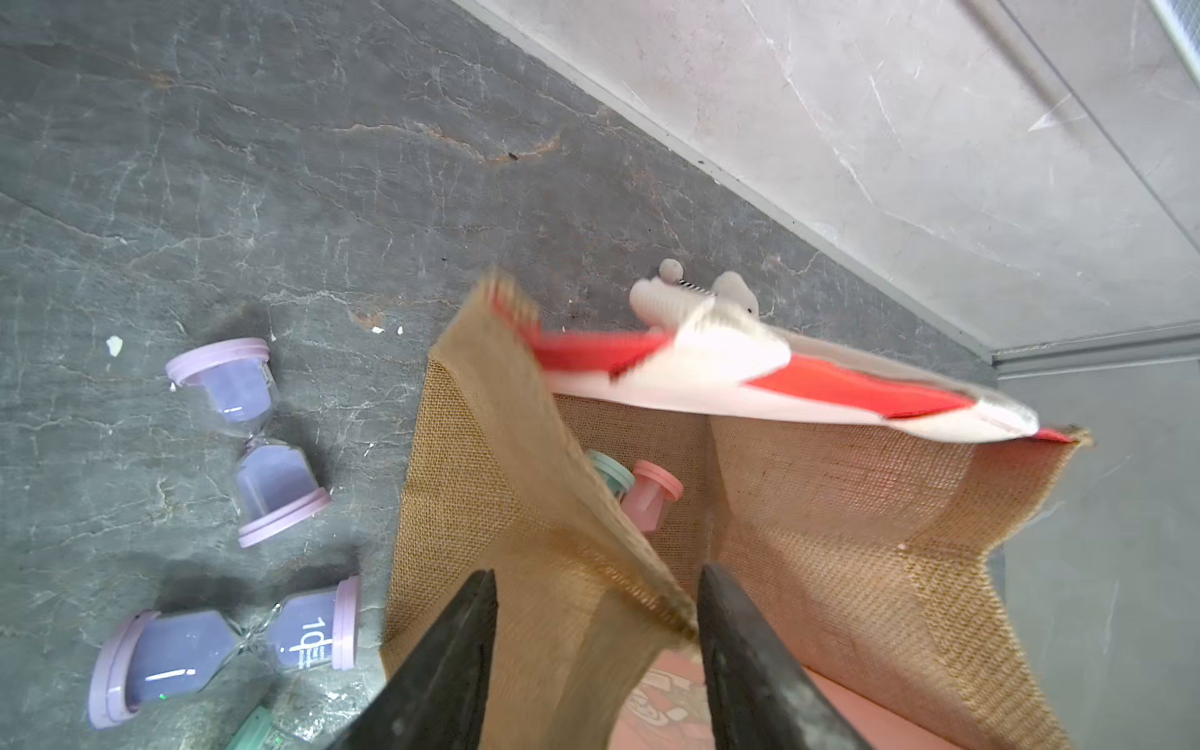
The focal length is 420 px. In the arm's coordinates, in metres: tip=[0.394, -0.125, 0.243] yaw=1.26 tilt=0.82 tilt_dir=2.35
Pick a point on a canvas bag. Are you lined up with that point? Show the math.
Canvas bag: at (856, 522)
Spot straight below the gripper: (454, 510)
Offset right in the image ≈ 0.168 m
Offset up in the image ≈ 0.000 m
Image right, in the arm's axes = (cos(yaw), sin(yaw)) = (cos(1.26), sin(1.26)) = (0.306, 0.952)
Image up, in the arm's axes = (-sin(yaw), cos(yaw)) = (-0.952, 0.306)
Move = offset right · image right + offset up · image up = 0.168 · (0.306, 0.952) + 0.000 · (-0.952, 0.306) = (0.051, 0.160) m
Goal = tip + move = (0.394, -0.125) + (0.051, 0.160) = (0.445, 0.035) m
Length of the move = √(0.051² + 0.160²) = 0.168 m
Lined up (within 0.02 m)? 0.168 ≥ 0.02, so no
